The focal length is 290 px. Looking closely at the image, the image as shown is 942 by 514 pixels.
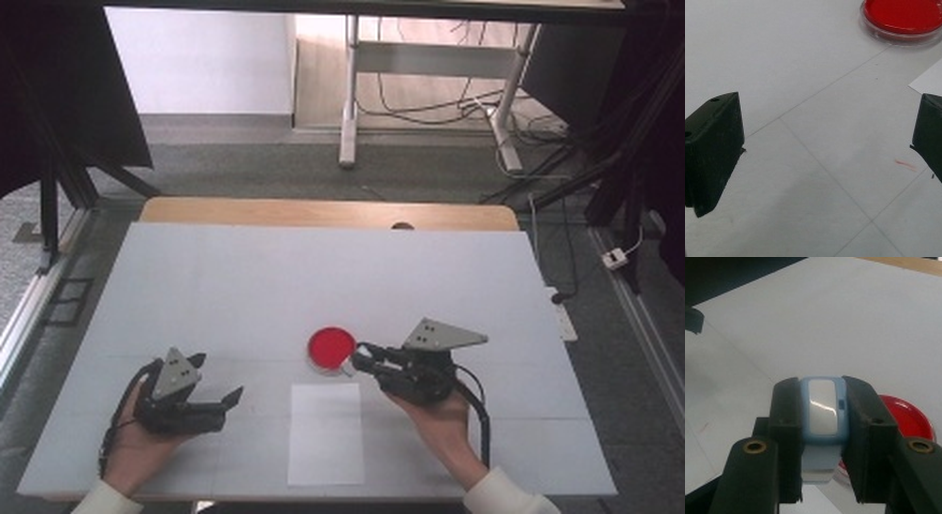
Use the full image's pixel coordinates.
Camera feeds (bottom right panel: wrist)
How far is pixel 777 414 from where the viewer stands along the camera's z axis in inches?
3.07

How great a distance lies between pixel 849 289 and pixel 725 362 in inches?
8.66

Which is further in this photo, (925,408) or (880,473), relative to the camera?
(925,408)

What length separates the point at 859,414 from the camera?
0.261 ft

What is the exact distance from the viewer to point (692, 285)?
109.6 centimetres

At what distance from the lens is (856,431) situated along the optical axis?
0.265ft

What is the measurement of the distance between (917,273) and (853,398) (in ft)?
1.372

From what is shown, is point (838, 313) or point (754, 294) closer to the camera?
point (838, 313)

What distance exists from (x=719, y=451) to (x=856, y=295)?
0.290 m

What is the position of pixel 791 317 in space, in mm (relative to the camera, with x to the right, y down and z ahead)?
(-31, -94, 396)

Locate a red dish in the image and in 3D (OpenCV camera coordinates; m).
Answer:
(908, 419), at (0.070, 0.025, 0.219)

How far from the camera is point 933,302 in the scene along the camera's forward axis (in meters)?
0.369

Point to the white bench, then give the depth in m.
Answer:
[913, 326], 0.335 m

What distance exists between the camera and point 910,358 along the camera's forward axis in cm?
29.3

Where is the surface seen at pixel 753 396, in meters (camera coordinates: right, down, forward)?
(-0.060, 0.011, 0.283)

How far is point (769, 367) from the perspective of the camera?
31.7cm

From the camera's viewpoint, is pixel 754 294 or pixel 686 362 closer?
pixel 686 362

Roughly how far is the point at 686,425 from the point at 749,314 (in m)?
0.212

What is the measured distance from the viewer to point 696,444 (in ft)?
0.809
